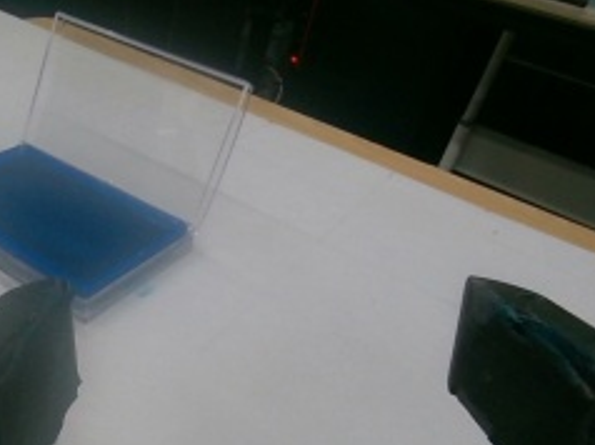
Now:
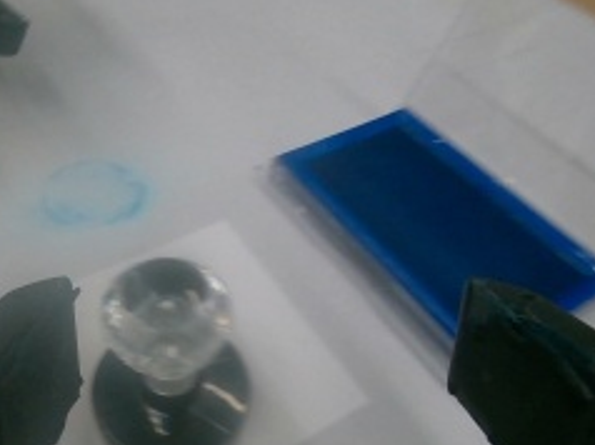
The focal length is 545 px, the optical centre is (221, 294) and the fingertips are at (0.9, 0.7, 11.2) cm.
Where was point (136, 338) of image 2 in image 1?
out of view
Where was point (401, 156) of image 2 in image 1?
[25, 177]
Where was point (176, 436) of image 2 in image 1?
out of view
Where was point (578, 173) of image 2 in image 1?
[168, 174]
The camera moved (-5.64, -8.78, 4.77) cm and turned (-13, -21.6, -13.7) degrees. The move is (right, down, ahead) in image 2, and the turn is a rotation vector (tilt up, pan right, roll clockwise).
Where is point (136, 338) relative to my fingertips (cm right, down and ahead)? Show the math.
In image 1: out of view, so can't triangulate
Estimated depth: about 14.3 cm
Right of the camera = (x - centre x) * depth / focal length = (136 - 221) * 14.3 / 545 = -2.2 cm
Down from the camera = (y - centre y) * depth / focal length = (338 - 294) * 14.3 / 545 = 1.2 cm
From the fingertips = (right, down, depth) - fingertips = (-2.2, 1.2, 14.3) - (0.9, 0.7, 11.2) = (-3.1, 0.5, 3.1) cm
Between the fingers? no
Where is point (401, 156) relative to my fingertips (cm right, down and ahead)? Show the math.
In image 1: (25, 177)
Lens distortion: small
Corrected for the turn = (25, 177) rotated by (13, 21.6, 13.7) degrees = (279, 27)
Shift in y = 27 - 156 = -129 px
Pixels from centre = 27 - 294 = -267 px
Depth = (focal length * move down - pixels from centre * move ahead) / shift = (545 * (-8.78) - (-267) * 4.77) / (-129) = (-4785.1 - (-1273.59)) / (-129) = -3511.51 / (-129) = 27.2 cm
Right of the camera = (x - centre x) * depth / focal length = (401 - 221) * 27.2 / 545 = 9.0 cm
Down from the camera = (y - centre y) * depth / focal length = (156 - 294) * 27.2 / 545 = -6.9 cm
From the fingertips = (right, down, depth) - fingertips = (9.0, -6.9, 27.2) - (0.9, 0.7, 11.2) = (8.1, -7.6, 16.0) cm
Between the fingers? no
